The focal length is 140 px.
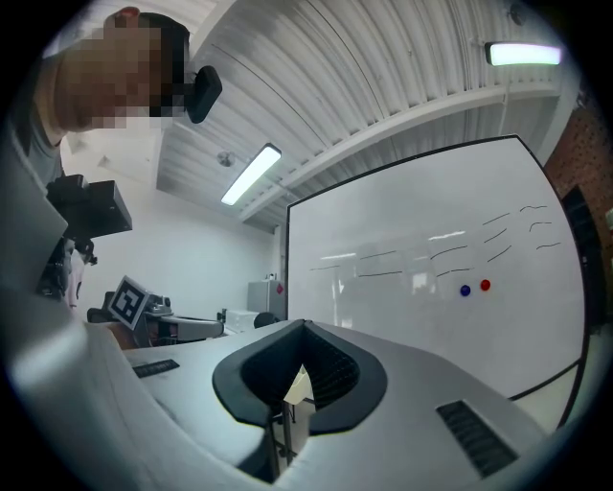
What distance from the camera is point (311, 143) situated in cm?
169.9

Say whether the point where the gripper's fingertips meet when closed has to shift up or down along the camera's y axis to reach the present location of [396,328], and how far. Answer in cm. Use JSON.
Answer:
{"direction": "down", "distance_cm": 20.4}

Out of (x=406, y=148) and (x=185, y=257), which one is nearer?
(x=406, y=148)

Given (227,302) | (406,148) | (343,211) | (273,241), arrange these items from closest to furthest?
1. (343,211)
2. (406,148)
3. (227,302)
4. (273,241)

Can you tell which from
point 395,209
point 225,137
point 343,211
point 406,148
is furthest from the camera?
point 406,148

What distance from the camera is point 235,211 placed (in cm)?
302.0

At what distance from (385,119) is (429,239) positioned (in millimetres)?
1834

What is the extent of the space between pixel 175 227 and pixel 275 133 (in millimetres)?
2246

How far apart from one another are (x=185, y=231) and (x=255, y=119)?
85.03 inches

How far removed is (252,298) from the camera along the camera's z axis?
2696 millimetres

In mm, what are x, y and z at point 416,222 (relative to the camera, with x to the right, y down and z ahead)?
(371, -81, 423)

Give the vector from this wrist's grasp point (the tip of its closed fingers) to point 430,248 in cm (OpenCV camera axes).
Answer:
(39.7, -4.3, 27.1)

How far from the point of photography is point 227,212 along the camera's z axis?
2.88 meters

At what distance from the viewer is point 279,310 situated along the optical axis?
2597 mm

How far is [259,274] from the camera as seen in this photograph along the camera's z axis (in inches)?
124.19

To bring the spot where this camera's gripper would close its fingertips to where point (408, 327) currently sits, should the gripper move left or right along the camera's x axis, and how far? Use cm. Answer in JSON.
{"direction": "right", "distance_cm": 31.4}

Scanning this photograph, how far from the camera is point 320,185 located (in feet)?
8.11

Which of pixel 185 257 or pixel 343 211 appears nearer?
pixel 343 211

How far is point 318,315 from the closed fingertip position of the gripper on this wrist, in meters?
0.48

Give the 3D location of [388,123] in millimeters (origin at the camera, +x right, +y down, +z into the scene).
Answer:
(940, -1422, 1252)

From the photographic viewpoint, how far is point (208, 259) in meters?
2.39

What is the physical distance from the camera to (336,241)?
579 mm

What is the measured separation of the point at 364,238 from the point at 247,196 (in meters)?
2.68

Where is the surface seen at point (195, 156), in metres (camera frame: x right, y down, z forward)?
(-1.631, -1.301, 1.610)

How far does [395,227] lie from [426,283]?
0.695 feet

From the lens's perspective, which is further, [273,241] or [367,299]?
[273,241]

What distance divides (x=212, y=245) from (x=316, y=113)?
8.946ft
